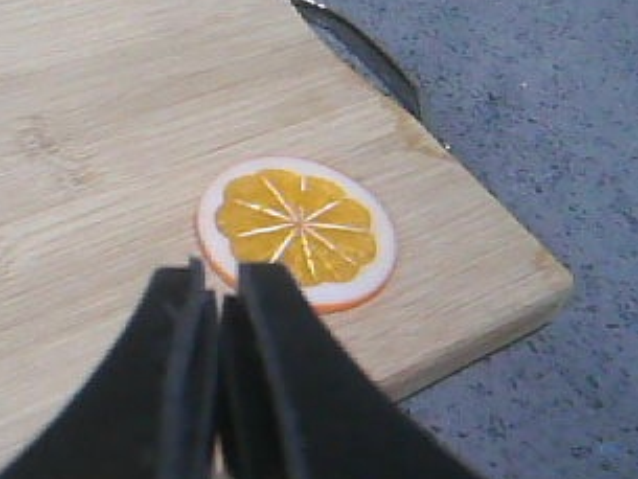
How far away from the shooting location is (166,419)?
3.41 inches

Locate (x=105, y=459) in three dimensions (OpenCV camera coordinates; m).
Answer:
(-0.016, 0.016, 0.079)

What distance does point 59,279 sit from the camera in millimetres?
279

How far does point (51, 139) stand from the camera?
1.026ft

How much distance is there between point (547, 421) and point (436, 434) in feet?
0.107

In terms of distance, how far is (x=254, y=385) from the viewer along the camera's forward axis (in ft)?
0.335

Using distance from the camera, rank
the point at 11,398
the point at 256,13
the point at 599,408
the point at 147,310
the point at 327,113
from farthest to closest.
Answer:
the point at 256,13 > the point at 327,113 > the point at 599,408 > the point at 11,398 > the point at 147,310

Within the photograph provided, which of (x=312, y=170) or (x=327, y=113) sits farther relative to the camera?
(x=327, y=113)

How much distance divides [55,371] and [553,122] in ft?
0.695

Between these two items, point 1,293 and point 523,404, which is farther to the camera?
point 523,404

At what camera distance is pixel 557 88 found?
0.401 m

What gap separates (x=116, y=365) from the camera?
0.317ft

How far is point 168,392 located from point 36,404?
0.572 ft

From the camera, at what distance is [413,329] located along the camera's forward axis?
0.291 metres

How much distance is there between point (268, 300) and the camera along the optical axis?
113 millimetres

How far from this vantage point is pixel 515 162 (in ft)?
1.211

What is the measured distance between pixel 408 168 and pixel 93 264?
0.355 ft

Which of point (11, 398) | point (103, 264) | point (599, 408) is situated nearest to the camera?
point (11, 398)

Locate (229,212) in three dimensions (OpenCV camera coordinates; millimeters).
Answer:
(-26, -8, 301)

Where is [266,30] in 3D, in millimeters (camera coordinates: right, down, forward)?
(-19, -76, 368)

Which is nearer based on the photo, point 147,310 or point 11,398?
point 147,310

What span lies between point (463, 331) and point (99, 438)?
0.718 ft

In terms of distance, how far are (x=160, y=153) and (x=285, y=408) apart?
0.776ft
